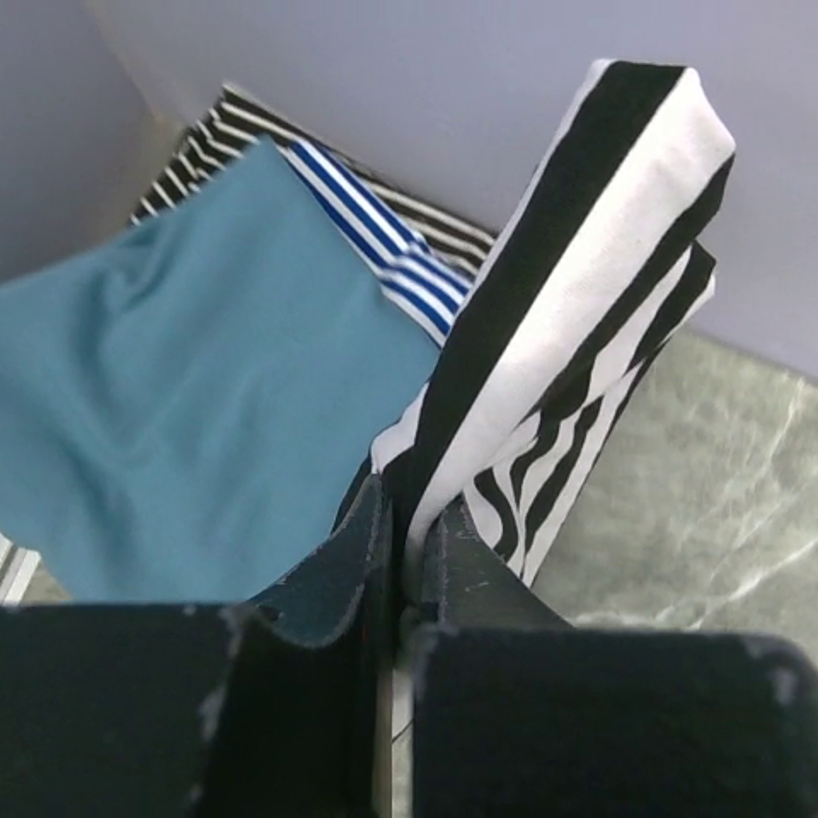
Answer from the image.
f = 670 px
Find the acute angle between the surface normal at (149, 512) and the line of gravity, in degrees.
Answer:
16°
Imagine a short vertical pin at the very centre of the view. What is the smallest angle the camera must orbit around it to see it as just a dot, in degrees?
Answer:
9°
